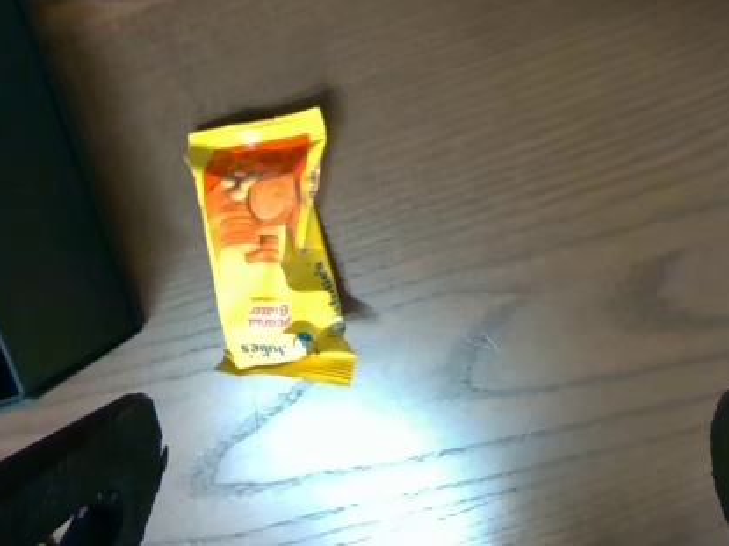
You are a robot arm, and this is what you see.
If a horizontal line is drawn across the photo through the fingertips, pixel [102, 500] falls below it.
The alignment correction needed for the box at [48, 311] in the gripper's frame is 146 millimetres to the left and 48 millimetres down.
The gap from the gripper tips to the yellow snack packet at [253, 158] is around 179 millimetres.
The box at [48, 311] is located 190 millimetres from the end effector's fingertips.
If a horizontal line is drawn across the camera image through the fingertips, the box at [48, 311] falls above it.
